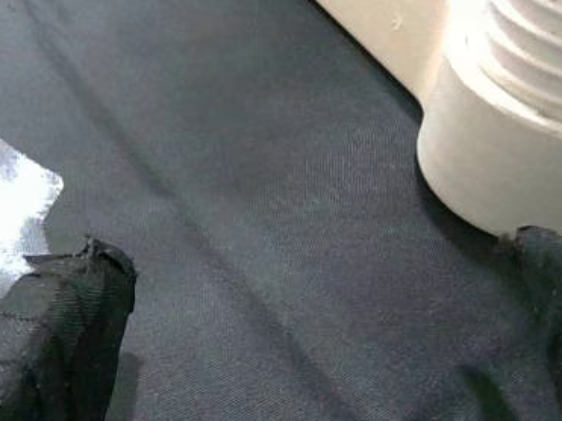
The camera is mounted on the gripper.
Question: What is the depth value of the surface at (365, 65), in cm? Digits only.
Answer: 21.3

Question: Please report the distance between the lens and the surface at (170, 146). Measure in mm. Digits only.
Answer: 183

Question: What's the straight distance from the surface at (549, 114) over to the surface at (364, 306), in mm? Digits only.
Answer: 61

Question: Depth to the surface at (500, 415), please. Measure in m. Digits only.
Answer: 0.137

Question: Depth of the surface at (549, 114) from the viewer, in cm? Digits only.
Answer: 12.8

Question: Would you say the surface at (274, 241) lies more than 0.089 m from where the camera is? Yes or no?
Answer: yes

